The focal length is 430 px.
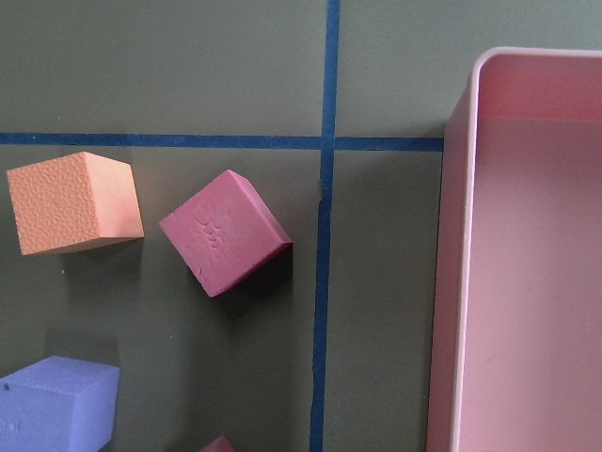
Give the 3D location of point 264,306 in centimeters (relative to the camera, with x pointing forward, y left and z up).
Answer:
(34.2, 2.9, -6.4)

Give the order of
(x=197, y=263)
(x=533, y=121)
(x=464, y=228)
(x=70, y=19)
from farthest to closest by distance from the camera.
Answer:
1. (x=70, y=19)
2. (x=533, y=121)
3. (x=197, y=263)
4. (x=464, y=228)

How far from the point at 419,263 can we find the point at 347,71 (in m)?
0.158

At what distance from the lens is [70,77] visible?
1.183ft

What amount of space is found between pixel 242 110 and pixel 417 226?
0.537 ft

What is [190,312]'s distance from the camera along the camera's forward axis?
348 millimetres

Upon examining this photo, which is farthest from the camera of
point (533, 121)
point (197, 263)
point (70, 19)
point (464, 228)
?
point (70, 19)

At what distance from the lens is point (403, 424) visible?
1.085 feet

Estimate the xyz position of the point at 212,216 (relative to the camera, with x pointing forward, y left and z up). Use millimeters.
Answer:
(288, 60, 6)

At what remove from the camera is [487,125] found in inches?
12.73

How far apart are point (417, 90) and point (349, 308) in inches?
6.85

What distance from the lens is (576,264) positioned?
316 millimetres

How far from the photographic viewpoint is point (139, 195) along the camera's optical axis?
0.354 metres

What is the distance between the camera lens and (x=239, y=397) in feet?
1.129

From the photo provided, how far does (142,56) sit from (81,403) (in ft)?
0.880

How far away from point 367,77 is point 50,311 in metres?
0.320

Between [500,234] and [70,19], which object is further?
[70,19]

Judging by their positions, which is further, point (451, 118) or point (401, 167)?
point (401, 167)

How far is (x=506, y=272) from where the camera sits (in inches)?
12.63

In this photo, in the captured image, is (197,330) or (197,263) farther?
(197,330)

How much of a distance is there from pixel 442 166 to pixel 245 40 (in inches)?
7.21

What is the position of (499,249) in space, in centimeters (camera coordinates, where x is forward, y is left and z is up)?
(32.2, -14.6, -1.8)

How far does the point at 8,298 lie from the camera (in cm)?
36.5
